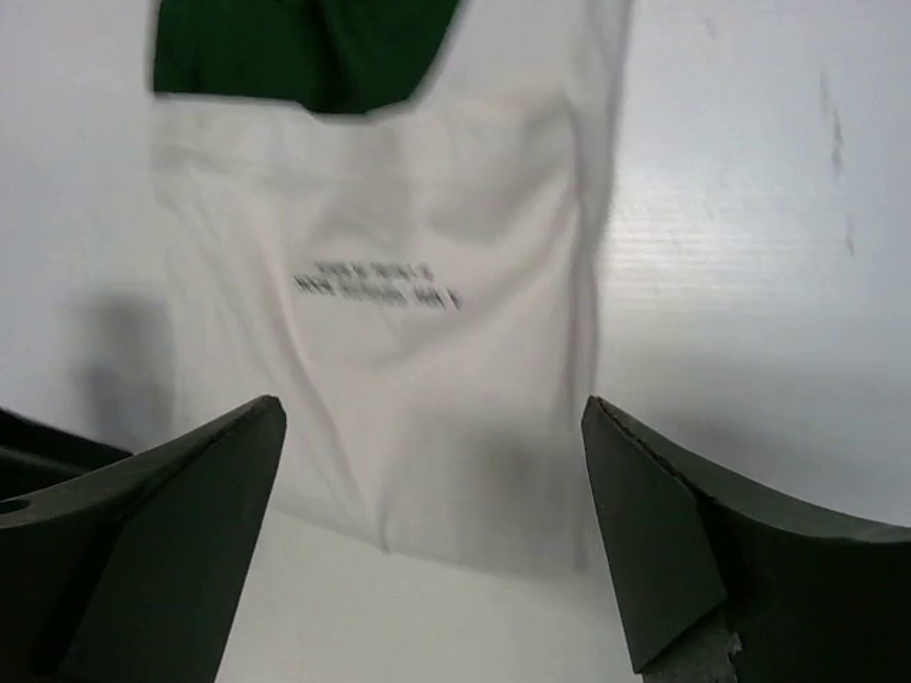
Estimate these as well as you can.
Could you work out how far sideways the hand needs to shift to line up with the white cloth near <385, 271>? left: 31 mm
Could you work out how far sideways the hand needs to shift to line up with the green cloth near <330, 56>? left: 59 mm
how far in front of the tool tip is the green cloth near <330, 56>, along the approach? about 211 mm
